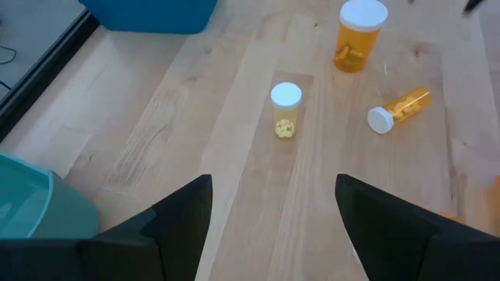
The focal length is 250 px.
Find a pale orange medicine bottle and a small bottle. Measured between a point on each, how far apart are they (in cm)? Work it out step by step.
Pale orange medicine bottle: pixel (363, 12), depth ≈ 25.2 cm
Small bottle: pixel (386, 115), depth ≈ 23.7 cm
Difference across the image ≈ 10.6 cm
Depth difference = 25.2 - 23.7 = 1.5 cm
Straight-line distance = √(difference across the image² + depth difference²) = √(10.6² + 1.5²) = 10.7 cm
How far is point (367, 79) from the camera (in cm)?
29.1
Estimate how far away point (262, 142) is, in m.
0.266
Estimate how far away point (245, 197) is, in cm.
23.9
